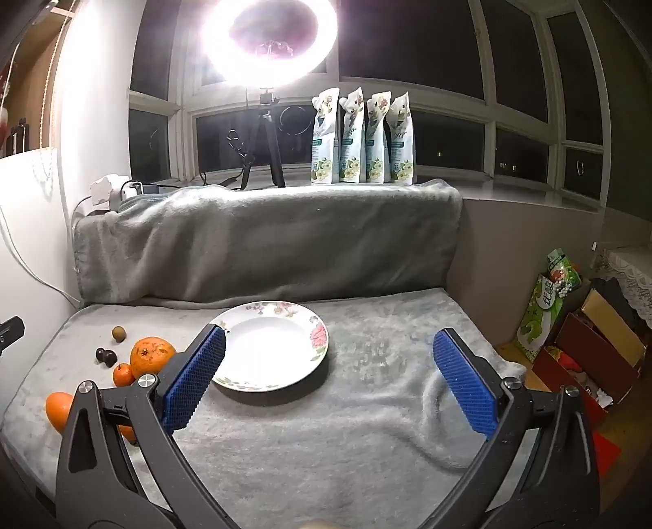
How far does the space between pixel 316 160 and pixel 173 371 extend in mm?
541

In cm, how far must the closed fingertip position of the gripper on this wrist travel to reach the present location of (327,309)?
29.6

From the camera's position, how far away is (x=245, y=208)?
37.9cm

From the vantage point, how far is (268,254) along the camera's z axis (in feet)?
1.34

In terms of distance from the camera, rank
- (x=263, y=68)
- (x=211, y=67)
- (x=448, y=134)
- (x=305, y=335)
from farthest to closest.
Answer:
(x=448, y=134) → (x=211, y=67) → (x=263, y=68) → (x=305, y=335)

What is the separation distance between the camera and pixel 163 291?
0.42 metres

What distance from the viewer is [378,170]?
0.55 m

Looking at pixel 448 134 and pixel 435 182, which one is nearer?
pixel 435 182

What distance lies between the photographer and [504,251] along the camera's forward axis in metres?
0.48

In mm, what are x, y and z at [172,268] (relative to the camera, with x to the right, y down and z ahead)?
(-287, 21, 401)

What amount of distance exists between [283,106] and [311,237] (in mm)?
890

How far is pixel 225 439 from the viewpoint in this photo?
0.632 ft

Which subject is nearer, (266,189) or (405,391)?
(405,391)

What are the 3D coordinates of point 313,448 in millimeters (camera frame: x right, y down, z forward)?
(-13, 186, 192)

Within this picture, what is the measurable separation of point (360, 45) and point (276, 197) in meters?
1.06

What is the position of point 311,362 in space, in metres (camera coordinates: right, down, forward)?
(-0.020, 0.128, 0.284)

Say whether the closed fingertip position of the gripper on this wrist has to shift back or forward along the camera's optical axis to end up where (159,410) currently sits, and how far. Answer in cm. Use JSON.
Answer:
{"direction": "back", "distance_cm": 7.4}

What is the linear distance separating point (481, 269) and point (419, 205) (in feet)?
0.77

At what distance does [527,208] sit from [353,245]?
0.43 m

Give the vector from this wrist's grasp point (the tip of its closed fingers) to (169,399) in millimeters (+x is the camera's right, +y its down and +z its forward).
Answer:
(-52, 10, -70)

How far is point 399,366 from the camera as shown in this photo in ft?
0.96

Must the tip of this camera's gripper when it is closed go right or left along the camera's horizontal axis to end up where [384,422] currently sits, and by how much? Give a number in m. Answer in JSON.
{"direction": "right", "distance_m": 0.057}

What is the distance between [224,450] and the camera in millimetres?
180

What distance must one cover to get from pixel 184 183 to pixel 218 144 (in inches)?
9.78

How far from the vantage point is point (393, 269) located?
444 millimetres

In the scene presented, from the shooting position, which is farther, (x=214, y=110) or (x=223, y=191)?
(x=214, y=110)

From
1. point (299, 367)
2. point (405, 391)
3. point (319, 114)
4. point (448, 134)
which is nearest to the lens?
point (405, 391)
